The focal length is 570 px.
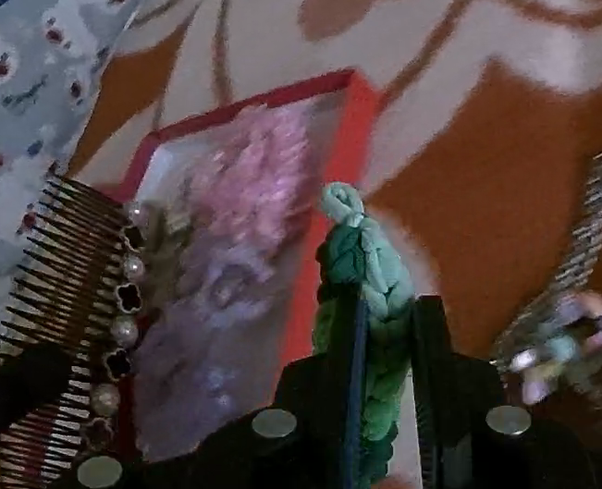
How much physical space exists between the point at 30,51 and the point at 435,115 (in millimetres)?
448

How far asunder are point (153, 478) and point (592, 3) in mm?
309

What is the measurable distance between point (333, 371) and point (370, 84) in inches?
9.97

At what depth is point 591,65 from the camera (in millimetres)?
258

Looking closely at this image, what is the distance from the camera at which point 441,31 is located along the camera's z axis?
320 millimetres

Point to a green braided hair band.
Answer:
(367,271)

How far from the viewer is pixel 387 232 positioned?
284 millimetres

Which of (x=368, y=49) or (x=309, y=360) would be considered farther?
(x=368, y=49)

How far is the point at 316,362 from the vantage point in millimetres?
103

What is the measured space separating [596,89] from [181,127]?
0.960 feet

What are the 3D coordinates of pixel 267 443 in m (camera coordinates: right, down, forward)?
(-0.006, 0.030, 0.083)

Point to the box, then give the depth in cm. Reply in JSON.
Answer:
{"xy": [362, 123], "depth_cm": 31.4}

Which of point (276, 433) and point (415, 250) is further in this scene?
point (415, 250)

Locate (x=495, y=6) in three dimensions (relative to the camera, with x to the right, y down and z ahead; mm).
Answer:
(113, -139, 303)

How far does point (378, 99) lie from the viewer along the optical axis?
33.0 cm

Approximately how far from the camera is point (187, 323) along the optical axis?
0.968 ft

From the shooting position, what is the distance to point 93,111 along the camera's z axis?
60.9 centimetres

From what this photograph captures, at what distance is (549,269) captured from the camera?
0.230 metres

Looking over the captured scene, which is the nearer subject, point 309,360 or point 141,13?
point 309,360
